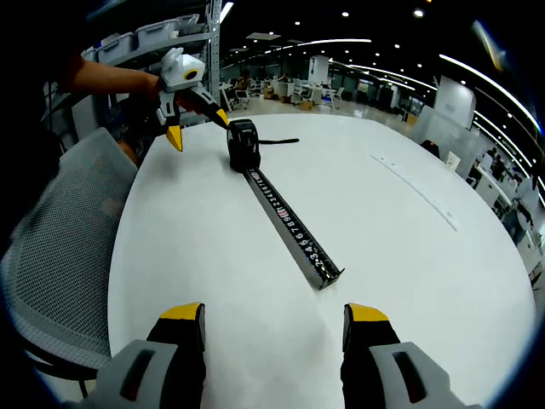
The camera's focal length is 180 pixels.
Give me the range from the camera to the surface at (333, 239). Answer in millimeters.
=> 212
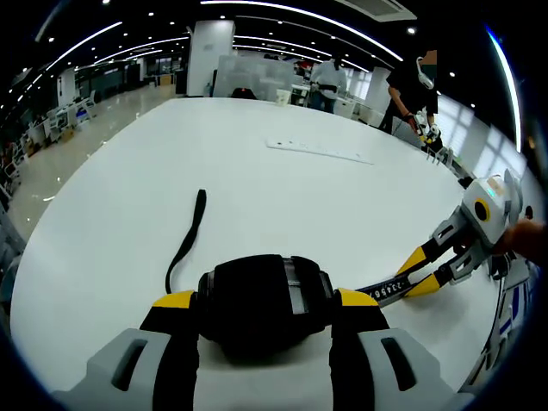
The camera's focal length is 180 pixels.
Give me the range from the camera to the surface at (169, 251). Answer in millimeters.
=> 174
